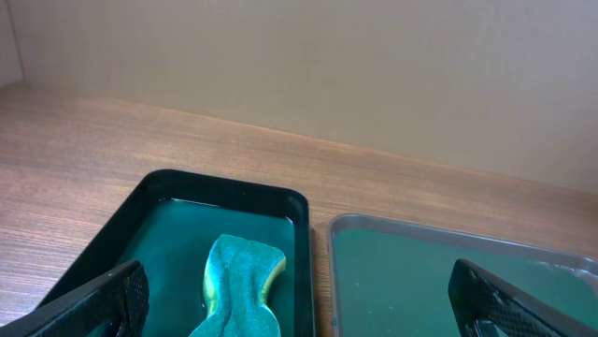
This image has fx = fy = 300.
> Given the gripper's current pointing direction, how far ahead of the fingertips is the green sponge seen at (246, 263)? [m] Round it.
0.13 m from the fingertips.
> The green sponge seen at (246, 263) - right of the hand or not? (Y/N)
N
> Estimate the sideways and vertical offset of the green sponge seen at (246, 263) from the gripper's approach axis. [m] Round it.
Go 0.05 m left and 0.12 m down.
